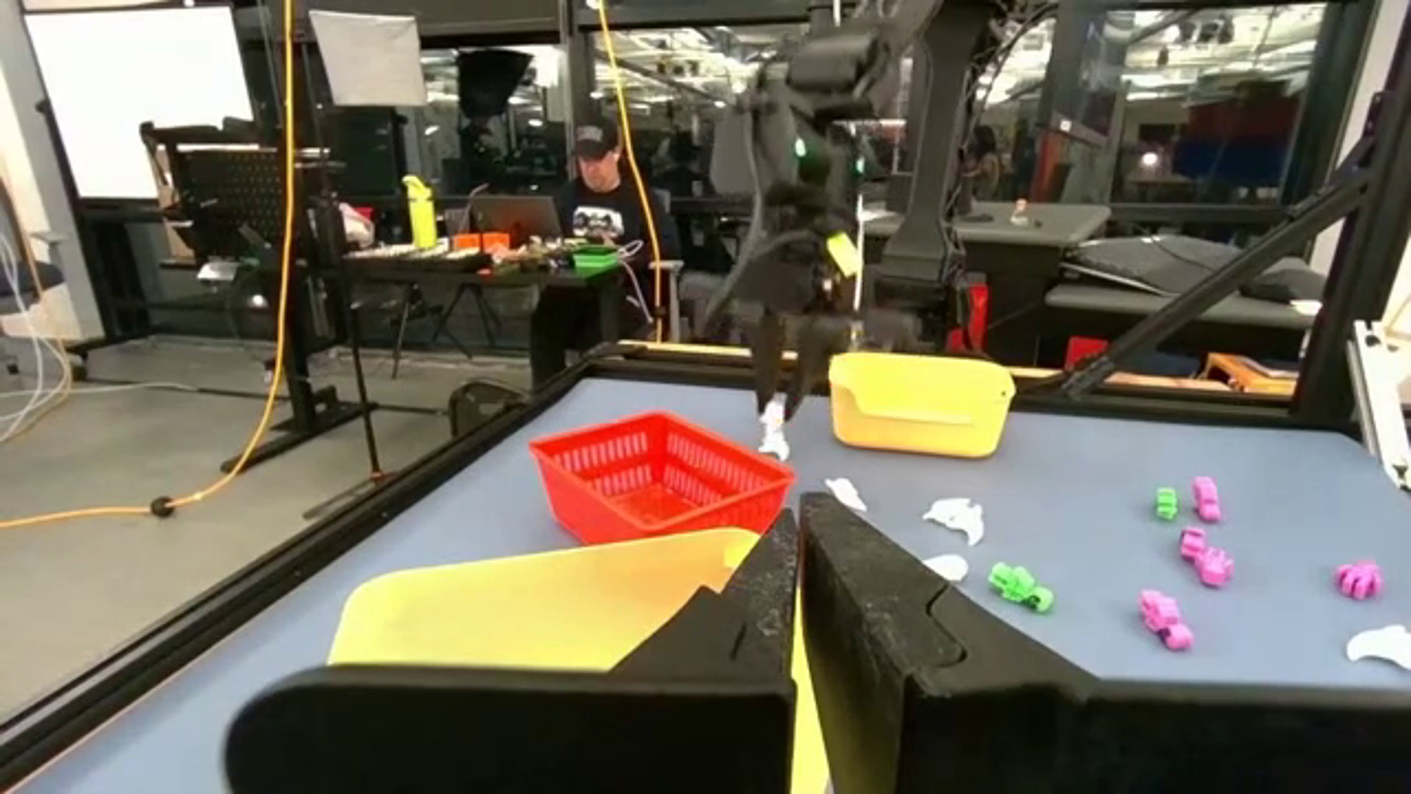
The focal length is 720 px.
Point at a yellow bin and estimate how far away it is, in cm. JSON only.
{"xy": [957, 393], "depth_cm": 67.0}
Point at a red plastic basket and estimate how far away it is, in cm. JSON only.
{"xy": [644, 473], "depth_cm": 54.0}
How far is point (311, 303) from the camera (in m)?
2.488
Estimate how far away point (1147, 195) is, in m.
3.504
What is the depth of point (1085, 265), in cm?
101.8
